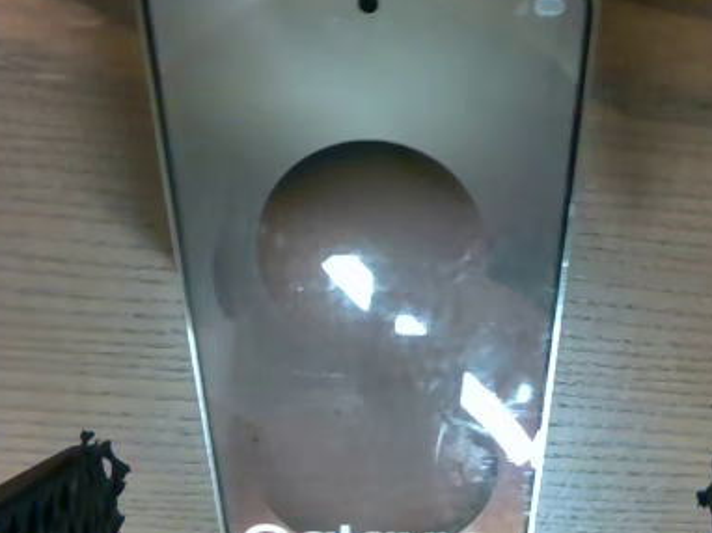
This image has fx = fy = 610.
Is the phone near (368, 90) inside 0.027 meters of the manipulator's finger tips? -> no
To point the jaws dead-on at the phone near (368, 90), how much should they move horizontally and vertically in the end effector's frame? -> left by 0.009 meters / up by 0.054 meters
